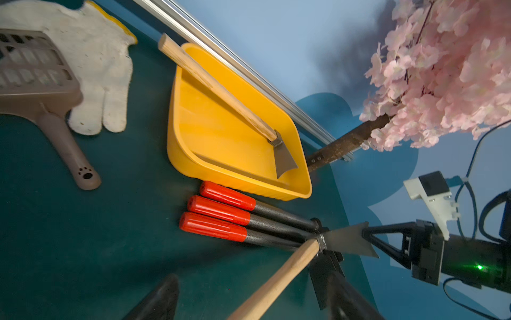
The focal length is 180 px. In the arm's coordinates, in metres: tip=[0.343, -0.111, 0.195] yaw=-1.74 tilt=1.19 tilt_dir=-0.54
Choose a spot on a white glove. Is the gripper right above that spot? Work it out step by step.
White glove: pixel (93, 40)
Where the gripper would land: (146, 289)
Error right in the picture ≈ -0.161 m
Error up in the picture ≈ 0.285 m
Picture right, in the arm's axes = (cos(yaw), sin(yaw)) = (cos(-1.74), sin(-1.74)) = (-0.168, -0.986)
Picture up, in the arm's axes = (-sin(yaw), cos(yaw)) = (0.986, -0.168)
Move = error right × picture right + error up × picture up = -0.161 × (-0.168, -0.986) + 0.285 × (0.986, -0.168) = (0.308, 0.111) m
Target = tip + move = (0.343, -0.111) + (0.308, 0.111) = (0.651, 0.000) m
Length of the move = √(0.308² + 0.111²) = 0.327 m
Lined up (within 0.02 m)? 0.327 ≥ 0.02, so no
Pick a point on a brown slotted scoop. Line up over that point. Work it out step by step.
Brown slotted scoop: pixel (40, 86)
Where the gripper would land: (146, 289)
Error right in the picture ≈ -0.162 m
Error up in the picture ≈ 0.167 m
Picture right, in the arm's axes = (cos(yaw), sin(yaw)) = (cos(-1.74), sin(-1.74)) = (-0.168, -0.986)
Picture up, in the arm's axes = (-sin(yaw), cos(yaw)) = (0.986, -0.168)
Move = error right × picture right + error up × picture up = -0.162 × (-0.168, -0.986) + 0.167 × (0.986, -0.168) = (0.192, 0.132) m
Target = tip + move = (0.343, -0.111) + (0.192, 0.132) = (0.535, 0.021) m
Length of the move = √(0.192² + 0.132²) = 0.233 m
Lined up to begin with (within 0.02 m)? 0.233 ≥ 0.02, so no
